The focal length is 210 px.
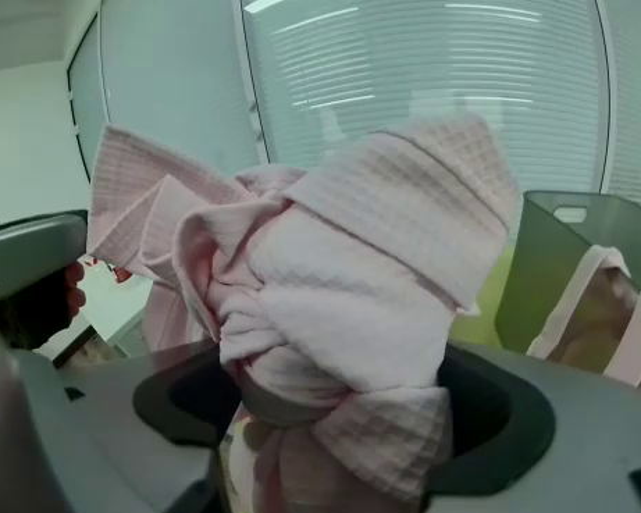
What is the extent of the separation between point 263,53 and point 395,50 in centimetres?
39.5

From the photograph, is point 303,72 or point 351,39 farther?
point 303,72

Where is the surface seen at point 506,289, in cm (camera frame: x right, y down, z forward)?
(29.4, 6.1, 26.6)

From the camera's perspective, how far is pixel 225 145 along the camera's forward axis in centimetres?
67.1

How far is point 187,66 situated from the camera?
1.730 ft

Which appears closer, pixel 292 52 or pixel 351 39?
pixel 351 39

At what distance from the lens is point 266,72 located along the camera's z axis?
49.6 cm

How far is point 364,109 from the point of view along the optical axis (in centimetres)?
48.9

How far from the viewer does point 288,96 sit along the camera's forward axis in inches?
20.66

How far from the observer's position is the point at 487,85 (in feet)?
1.120

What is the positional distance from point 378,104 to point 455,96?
0.209 m

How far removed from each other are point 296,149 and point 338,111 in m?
0.177

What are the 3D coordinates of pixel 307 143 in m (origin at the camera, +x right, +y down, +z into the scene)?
(-0.042, -0.348, 0.593)

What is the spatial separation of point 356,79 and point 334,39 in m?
0.137

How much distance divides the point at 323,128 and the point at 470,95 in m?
0.426

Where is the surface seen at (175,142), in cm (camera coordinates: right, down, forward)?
(-63.6, -47.6, 73.2)

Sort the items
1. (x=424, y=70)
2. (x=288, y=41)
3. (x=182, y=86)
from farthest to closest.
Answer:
(x=182, y=86) → (x=288, y=41) → (x=424, y=70)

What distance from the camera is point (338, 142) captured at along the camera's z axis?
563 mm

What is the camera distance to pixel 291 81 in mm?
496

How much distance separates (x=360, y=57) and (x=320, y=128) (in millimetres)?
233

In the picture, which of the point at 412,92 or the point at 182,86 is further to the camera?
the point at 182,86

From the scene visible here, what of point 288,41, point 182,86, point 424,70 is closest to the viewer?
point 424,70

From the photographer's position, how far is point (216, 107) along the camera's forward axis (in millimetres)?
598
